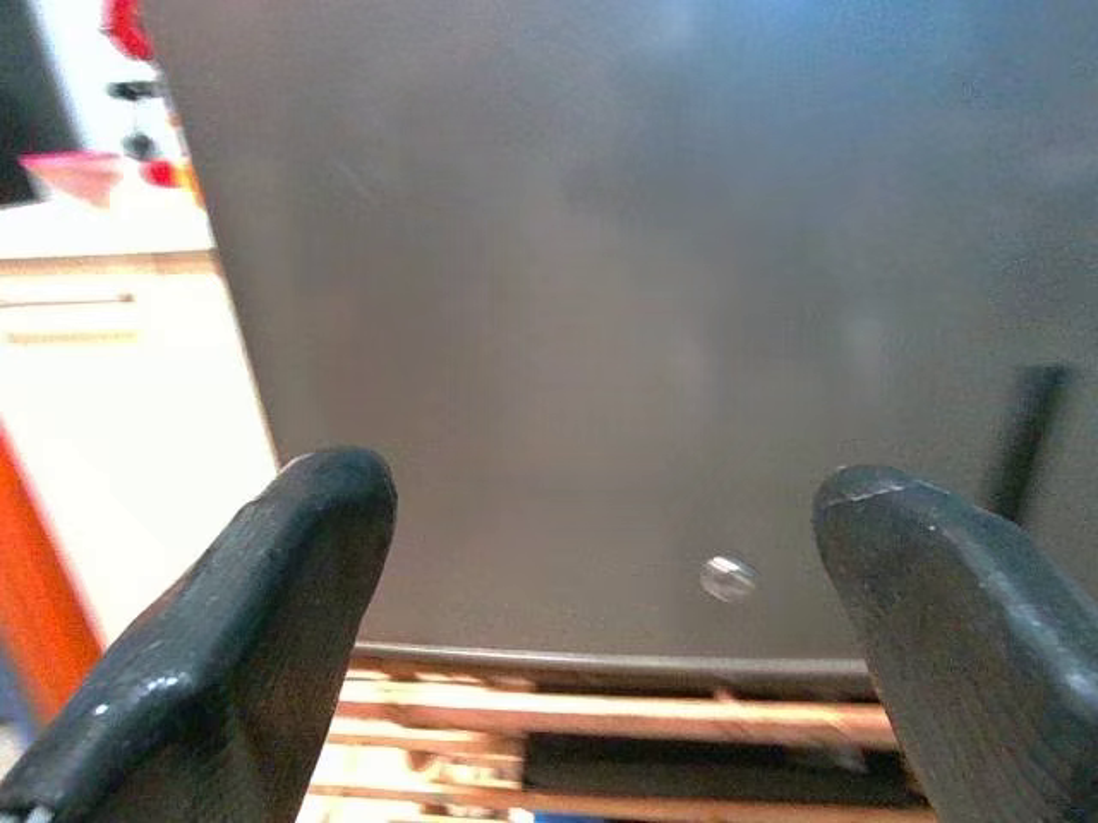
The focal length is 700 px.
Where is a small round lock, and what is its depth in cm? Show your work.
Pixel: (728, 580)
Opposite edges: (700, 571), (754, 589)
Apparent span = √((754 - 700)² + (589 - 571)²) = 57 px
Physical span ≈ 2.6 cm
Distance from the camera = focal length × physical span / apparent span = 700 × 2.6 / 57 = 31.9 cm
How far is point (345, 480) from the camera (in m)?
0.084
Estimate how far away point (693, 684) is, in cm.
34.0
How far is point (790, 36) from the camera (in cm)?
20.7
